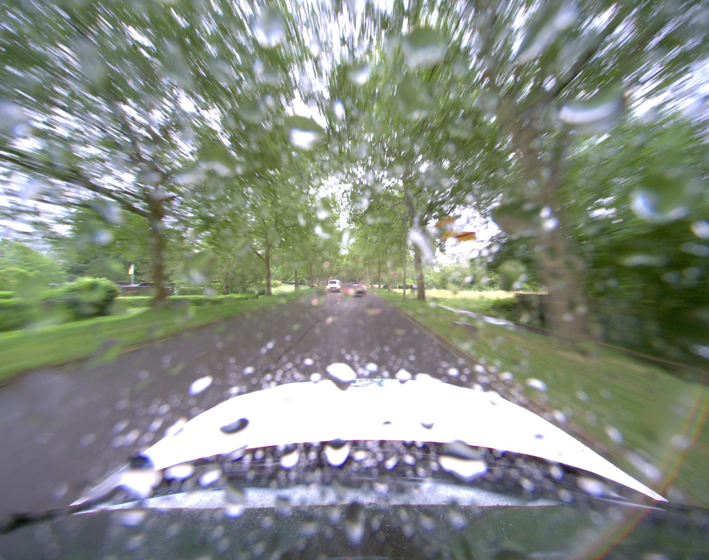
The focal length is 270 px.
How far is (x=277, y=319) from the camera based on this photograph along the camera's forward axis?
10.9 metres

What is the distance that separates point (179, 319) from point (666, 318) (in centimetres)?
1709

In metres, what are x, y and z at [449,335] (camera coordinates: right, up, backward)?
(2.28, -1.44, -6.72)

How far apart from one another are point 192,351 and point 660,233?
44.2ft

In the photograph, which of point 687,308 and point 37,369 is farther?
point 687,308

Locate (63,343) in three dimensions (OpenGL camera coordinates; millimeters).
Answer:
(-6725, -1449, -6020)

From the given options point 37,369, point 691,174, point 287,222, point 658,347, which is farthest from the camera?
point 287,222

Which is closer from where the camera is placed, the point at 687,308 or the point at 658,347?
the point at 687,308

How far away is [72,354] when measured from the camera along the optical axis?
5.22 m

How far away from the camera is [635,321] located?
35.5 ft

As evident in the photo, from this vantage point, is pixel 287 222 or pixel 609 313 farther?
pixel 287 222

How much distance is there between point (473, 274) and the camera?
21.4 metres

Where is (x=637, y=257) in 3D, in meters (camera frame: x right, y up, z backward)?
(8.58, 0.65, -8.20)

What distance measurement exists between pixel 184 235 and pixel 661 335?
22.5 metres

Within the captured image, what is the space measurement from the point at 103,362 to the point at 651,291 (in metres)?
15.2

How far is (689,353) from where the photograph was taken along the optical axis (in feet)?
26.6

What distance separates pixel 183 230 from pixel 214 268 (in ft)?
52.5

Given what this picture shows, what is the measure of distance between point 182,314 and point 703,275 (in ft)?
58.3

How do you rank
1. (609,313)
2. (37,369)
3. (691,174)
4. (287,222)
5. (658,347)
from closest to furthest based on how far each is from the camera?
(37,369) → (691,174) → (658,347) → (609,313) → (287,222)

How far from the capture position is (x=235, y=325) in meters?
9.54

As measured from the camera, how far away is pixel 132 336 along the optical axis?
271 inches

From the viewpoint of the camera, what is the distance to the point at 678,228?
7673 millimetres

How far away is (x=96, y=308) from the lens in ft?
65.4
